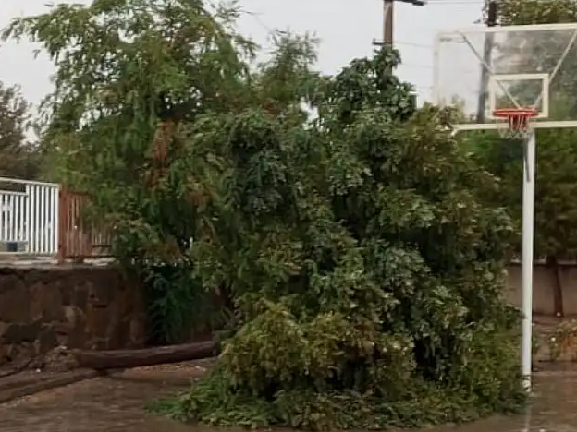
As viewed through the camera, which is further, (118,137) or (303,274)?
(118,137)

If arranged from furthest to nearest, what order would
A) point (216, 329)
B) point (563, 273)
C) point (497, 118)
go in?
point (563, 273) > point (216, 329) > point (497, 118)

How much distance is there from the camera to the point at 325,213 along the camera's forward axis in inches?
441

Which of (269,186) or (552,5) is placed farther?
(552,5)

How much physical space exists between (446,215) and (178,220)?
6463 mm

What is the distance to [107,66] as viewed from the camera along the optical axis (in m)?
17.0

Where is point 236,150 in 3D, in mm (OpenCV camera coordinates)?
(-491, -622, 11209)

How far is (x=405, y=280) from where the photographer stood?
35.6ft

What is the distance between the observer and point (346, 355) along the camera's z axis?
421 inches

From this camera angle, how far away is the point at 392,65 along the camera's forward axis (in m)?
12.0

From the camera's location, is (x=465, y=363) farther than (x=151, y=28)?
No

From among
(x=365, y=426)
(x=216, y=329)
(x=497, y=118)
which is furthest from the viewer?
(x=216, y=329)

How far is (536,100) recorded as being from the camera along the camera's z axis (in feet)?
44.1

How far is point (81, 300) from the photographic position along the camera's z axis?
15.7 meters

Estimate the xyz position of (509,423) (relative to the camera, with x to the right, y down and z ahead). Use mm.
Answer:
(2071, 1942, 11097)

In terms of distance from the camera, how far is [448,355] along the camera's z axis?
37.2 ft

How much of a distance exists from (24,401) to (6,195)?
2661 mm

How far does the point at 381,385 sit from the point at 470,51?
15.3 feet

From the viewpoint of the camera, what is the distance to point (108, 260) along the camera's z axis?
55.2ft

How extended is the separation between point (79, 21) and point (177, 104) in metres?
1.77

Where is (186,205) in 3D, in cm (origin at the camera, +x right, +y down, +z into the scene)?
(-141, -15, 1647)

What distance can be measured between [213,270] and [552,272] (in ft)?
70.9

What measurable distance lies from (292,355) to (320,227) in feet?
4.32
